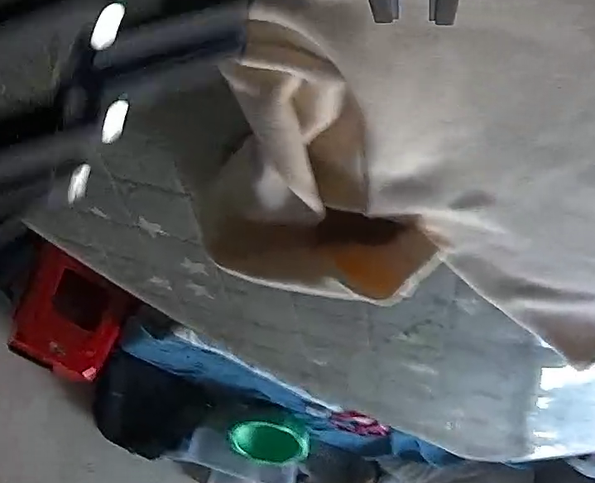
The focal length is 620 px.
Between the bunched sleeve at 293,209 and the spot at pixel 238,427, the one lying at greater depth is the spot at pixel 238,427.
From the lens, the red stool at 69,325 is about 1.8 m away.
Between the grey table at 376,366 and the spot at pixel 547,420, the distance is 0.2 m.
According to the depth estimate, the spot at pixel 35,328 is 1.7 m from the camera.
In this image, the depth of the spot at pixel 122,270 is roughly 0.5 m.
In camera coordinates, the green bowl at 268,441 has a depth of 2.0 m.
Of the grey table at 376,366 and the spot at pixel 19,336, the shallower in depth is the grey table at 376,366.
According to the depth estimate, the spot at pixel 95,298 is 1.8 m from the camera.
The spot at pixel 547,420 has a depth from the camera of 0.5 m.
